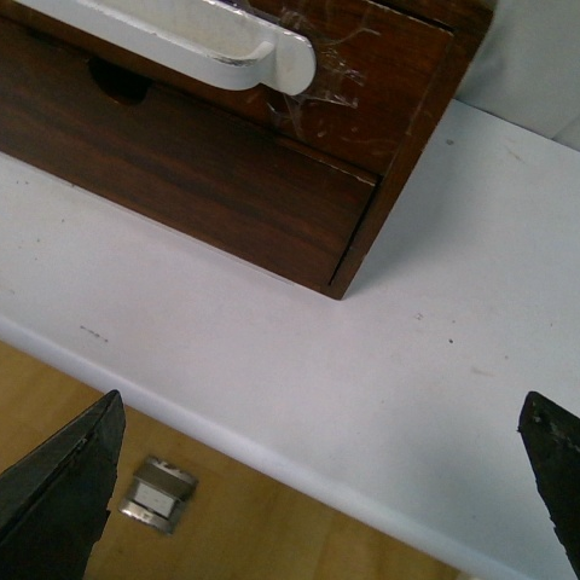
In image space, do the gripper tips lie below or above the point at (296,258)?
below
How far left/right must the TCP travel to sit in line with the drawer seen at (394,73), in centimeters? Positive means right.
4.7
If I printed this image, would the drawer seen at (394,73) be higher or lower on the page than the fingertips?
higher
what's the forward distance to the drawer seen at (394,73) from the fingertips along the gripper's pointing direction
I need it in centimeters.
16.4
